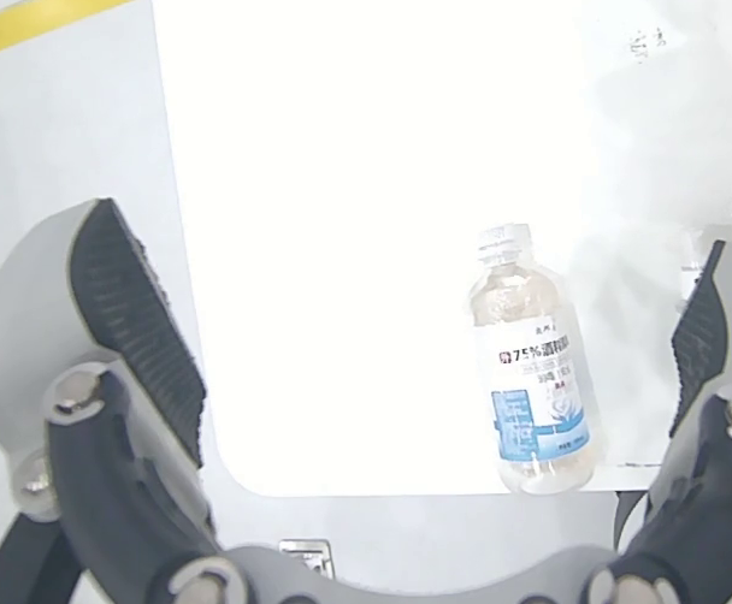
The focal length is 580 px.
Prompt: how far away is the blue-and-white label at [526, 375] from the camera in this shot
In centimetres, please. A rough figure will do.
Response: 37 cm

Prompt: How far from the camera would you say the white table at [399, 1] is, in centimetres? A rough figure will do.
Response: 43 cm

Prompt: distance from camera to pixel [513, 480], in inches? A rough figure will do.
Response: 15 in

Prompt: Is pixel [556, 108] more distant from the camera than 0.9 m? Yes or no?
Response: no

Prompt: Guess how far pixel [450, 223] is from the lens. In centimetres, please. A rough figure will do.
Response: 44 cm

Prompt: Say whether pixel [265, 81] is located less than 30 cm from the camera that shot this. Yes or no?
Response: no

